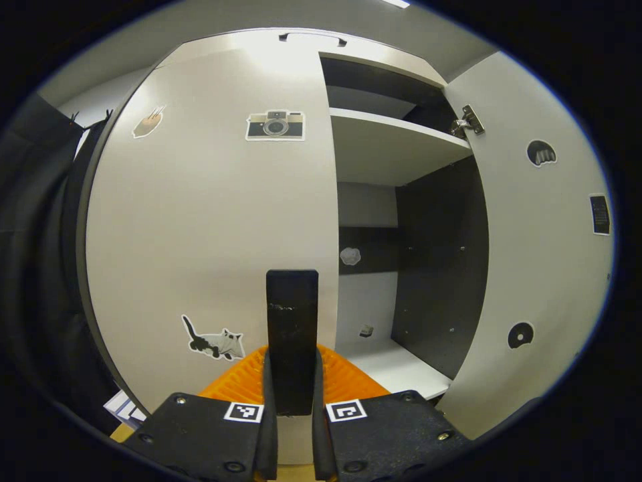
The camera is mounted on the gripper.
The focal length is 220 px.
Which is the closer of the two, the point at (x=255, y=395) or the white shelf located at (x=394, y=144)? The point at (x=255, y=395) is nearer the lens.
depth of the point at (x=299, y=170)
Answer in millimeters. I'd say 166 mm.
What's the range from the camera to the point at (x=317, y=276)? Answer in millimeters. It's 128 mm away.
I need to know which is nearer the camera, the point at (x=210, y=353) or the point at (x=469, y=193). Should be the point at (x=210, y=353).
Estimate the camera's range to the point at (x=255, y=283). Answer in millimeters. It's about 155 mm away.
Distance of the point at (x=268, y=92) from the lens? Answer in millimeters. I'd estimate 162 mm.
